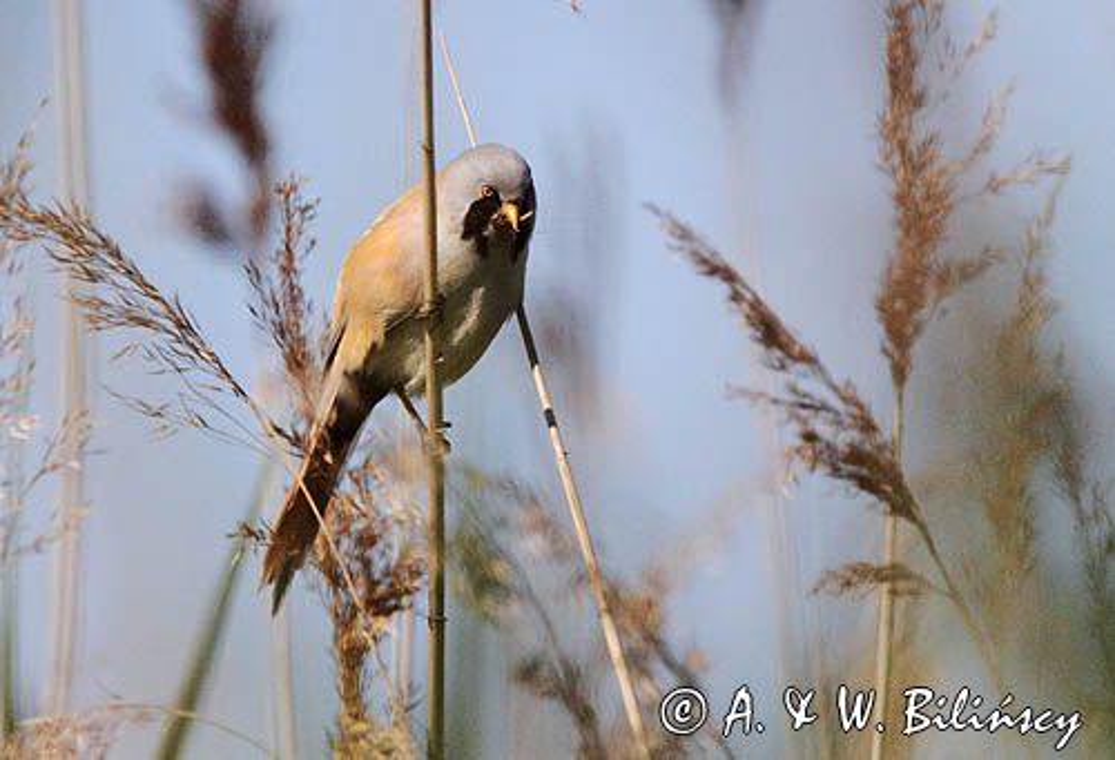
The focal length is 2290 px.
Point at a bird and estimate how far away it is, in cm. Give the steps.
Position in the image: (400, 322)
Edge pixels: (262, 585), (511, 152)
Apparent span = sqrt((511 - 262)**2 + (585 - 152)**2) = 499 px
Actual span ~ 13.7 cm
Distance from the camera = focal length * actual span / apparent span = 2290 * 13.7 / 499 = 62.9 cm
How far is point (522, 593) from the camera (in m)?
0.426
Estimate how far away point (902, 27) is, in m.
0.455
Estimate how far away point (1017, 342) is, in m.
0.428
